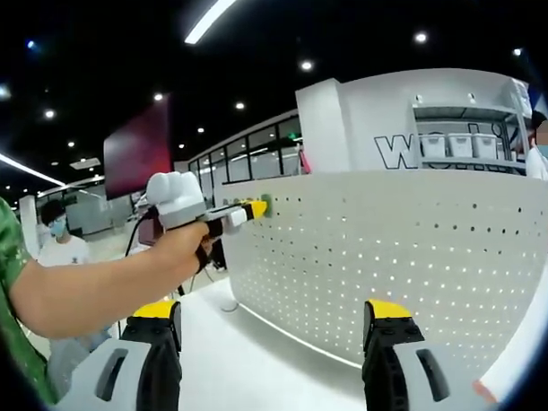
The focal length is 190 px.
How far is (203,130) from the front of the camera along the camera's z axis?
4542mm

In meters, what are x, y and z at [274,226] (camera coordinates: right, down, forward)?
(0.002, 0.039, 0.354)

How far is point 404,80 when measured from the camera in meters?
1.682

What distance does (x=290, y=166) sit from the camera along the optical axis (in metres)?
3.928

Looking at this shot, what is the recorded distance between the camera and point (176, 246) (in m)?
0.211

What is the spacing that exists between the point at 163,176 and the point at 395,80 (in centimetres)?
292.7

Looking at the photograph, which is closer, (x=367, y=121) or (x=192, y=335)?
(x=192, y=335)

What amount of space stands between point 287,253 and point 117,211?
21.366 feet

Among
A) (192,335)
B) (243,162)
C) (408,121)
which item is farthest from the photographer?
(243,162)

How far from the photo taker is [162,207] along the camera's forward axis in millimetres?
215

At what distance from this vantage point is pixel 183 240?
217 mm

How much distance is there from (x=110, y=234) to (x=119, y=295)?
6459mm

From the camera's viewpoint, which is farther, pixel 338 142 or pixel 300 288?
pixel 338 142

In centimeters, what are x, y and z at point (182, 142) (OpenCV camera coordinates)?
(-273.4, -193.6, 501.8)

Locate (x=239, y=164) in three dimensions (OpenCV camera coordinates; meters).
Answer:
(-0.921, -1.115, 5.025)

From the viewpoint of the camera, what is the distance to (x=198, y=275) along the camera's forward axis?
7.821 ft

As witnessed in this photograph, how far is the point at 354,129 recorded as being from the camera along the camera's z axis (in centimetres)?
240.0

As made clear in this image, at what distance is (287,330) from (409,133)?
2.590 metres

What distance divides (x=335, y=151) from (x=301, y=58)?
5.036 feet

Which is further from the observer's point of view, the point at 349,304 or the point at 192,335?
the point at 192,335

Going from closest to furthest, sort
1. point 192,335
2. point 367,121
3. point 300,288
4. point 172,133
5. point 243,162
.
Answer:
point 300,288 < point 192,335 < point 172,133 < point 367,121 < point 243,162

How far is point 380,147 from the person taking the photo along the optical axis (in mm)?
2196

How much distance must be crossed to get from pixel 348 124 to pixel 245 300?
8.536 feet
